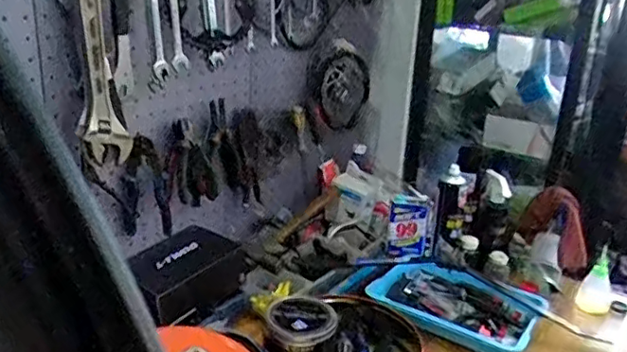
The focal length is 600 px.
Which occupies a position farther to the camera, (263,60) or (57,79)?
(263,60)

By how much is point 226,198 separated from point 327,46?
1.356 feet

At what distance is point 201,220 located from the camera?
3.900 ft

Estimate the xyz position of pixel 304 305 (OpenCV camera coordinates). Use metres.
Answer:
(-0.016, 0.225, 1.043)

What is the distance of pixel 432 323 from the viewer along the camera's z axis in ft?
3.804

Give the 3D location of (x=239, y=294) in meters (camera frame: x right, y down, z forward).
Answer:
(-0.145, 0.232, 1.169)

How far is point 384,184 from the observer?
1.537 m

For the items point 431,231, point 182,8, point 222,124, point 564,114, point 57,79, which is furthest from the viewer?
point 564,114

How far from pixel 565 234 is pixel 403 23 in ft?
2.062

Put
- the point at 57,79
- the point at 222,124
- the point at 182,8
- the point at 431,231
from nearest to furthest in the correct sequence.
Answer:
the point at 57,79 → the point at 182,8 → the point at 222,124 → the point at 431,231

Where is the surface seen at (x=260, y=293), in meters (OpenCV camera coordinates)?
(-0.105, 0.235, 1.193)

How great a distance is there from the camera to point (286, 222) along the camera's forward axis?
1372 millimetres

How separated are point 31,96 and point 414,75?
2.934 ft

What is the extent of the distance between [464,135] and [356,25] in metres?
0.384

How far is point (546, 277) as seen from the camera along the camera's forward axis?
1.449 m

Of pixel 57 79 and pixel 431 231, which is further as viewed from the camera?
pixel 431 231

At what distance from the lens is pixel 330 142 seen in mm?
1428

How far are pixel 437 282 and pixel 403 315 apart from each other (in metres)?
0.140

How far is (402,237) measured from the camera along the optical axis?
136.6 cm

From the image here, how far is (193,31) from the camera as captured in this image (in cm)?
105.3

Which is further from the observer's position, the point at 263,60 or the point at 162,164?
the point at 263,60

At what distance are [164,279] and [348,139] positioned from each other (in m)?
0.595

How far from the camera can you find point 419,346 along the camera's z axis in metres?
1.112
